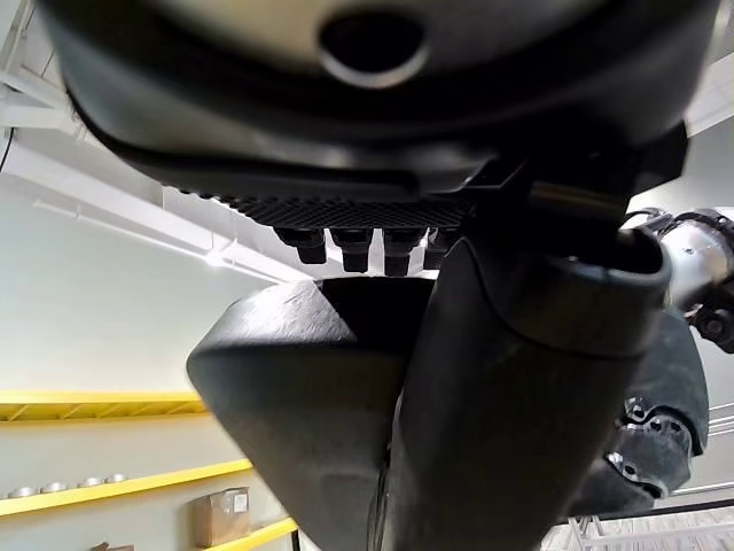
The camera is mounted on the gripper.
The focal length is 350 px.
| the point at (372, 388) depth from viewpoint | 0.087 m |
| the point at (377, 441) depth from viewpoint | 0.096 m |
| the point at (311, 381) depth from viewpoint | 0.094 m |
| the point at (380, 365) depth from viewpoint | 0.083 m |
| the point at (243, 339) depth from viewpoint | 0.099 m |
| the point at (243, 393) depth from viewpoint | 0.098 m |
